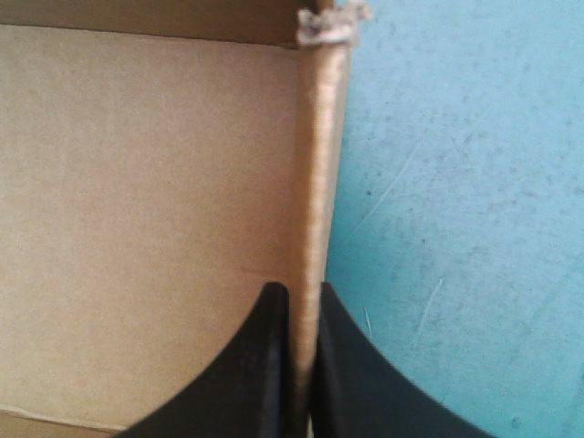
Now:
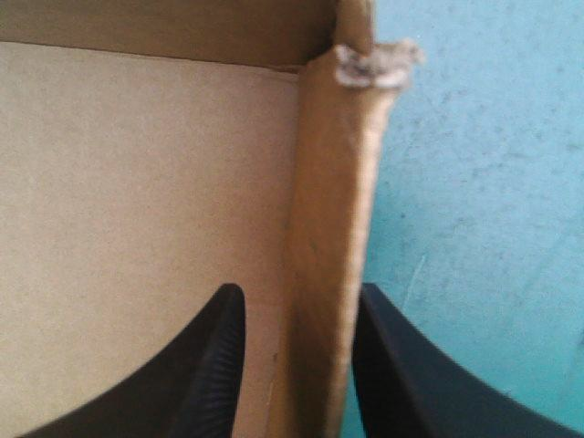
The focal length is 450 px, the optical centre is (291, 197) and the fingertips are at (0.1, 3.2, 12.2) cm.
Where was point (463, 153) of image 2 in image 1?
[480, 188]
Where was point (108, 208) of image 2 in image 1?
[131, 183]
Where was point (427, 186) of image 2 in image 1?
[447, 215]
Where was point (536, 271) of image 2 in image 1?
[543, 302]
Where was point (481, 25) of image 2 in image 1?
[501, 80]
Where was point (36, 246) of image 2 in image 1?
[64, 219]
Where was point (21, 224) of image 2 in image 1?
[53, 198]
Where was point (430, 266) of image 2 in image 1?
[446, 290]
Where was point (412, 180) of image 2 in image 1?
[434, 208]
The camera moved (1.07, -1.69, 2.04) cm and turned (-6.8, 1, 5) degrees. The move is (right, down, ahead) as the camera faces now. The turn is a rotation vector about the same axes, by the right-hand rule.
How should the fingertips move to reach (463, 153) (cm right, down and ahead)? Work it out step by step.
Same point in image 1: (480, 188)
Lens distortion: small
With the camera's turn undone = (480, 188) rotated by (6.8, -1, -5) degrees = (469, 118)
Parallax in y = 118 - 153 = -35 px
Pixels from centre = 118 - 197 = -79 px
Depth = (focal length · move down - pixels from centre · move ahead) / parallax = (450 · (-1.69) - (-79) · 2.04) / (-35) = (-760.5 - (-161.16)) / (-35) = -599.34 / (-35) = 17.1 cm
Right of the camera = (x - centre x) · depth / focal length = (463 - 291) · 17.1 / 450 = 6.5 cm
Down from the camera = (y - centre y) · depth / focal length = (153 - 197) · 17.1 / 450 = -1.7 cm
Offset = (right, down, depth) - fingertips = (6.5, -1.7, 17.1) - (0.1, 3.2, 12.2) = (6.4, -4.9, 4.9) cm
Would closing now pinch that exact spot? no
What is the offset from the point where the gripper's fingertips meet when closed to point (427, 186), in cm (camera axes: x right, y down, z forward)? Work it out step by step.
Same point in image 1: (447, 215)
Lens distortion: small
With the camera's turn undone = (447, 215) rotated by (6.8, -1, -5) degrees = (438, 148)
Parallax in y = 148 - 186 = -38 px
Pixels from centre = 148 - 197 = -49 px
Depth = (focal length · move down - pixels from centre · move ahead) / parallax = (450 · (-1.69) - (-49) · 2.04) / (-38) = (-760.5 - (-99.96)) / (-38) = -660.54 / (-38) = 17.4 cm
Right of the camera = (x - centre x) · depth / focal length = (427 - 291) · 17.4 / 450 = 5.3 cm
Down from the camera = (y - centre y) · depth / focal length = (186 - 197) · 17.4 / 450 = -0.4 cm
Offset = (right, down, depth) - fingertips = (5.3, -0.4, 17.4) - (0.1, 3.2, 12.2) = (5.2, -3.6, 5.2) cm
Would closing now pinch that exact spot? no
